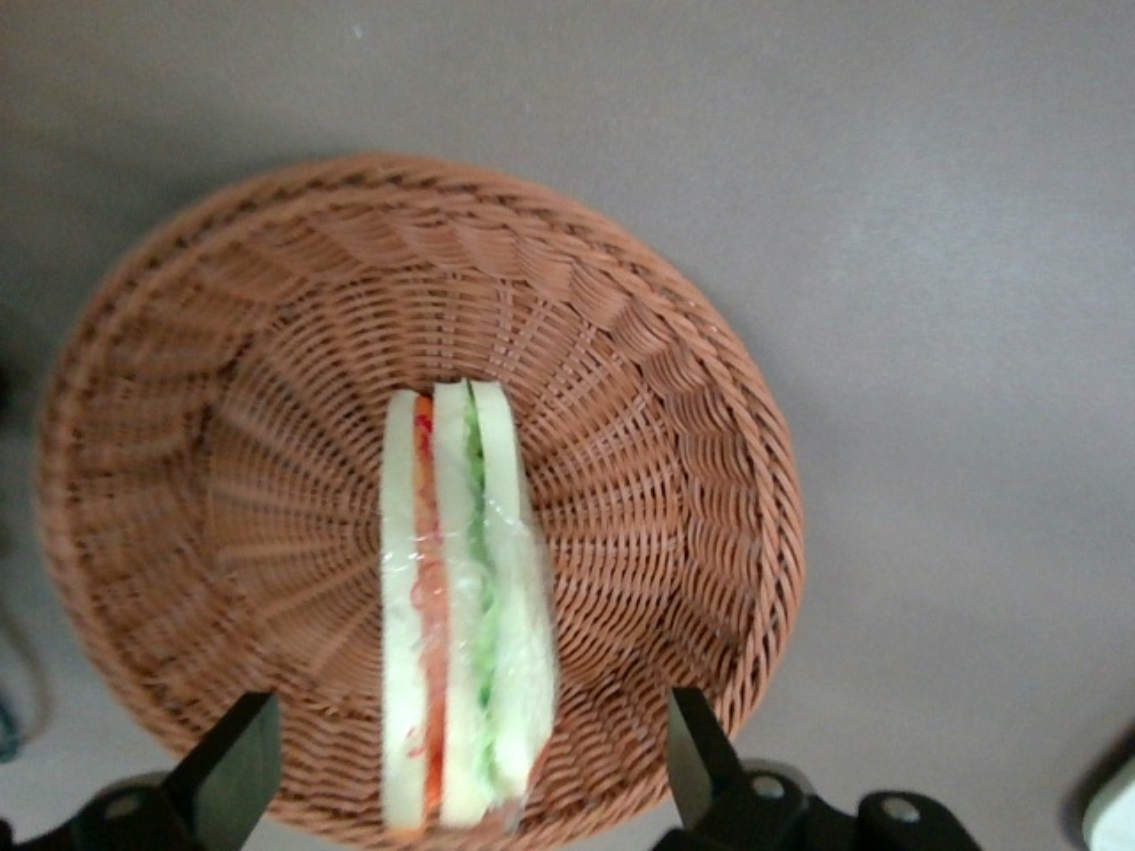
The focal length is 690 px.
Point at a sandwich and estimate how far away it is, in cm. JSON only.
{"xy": [460, 610], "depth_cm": 22.2}
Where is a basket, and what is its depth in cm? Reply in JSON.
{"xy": [233, 444], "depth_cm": 29.8}
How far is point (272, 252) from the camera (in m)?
0.245
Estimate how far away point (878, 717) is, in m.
0.339
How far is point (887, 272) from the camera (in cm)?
27.4
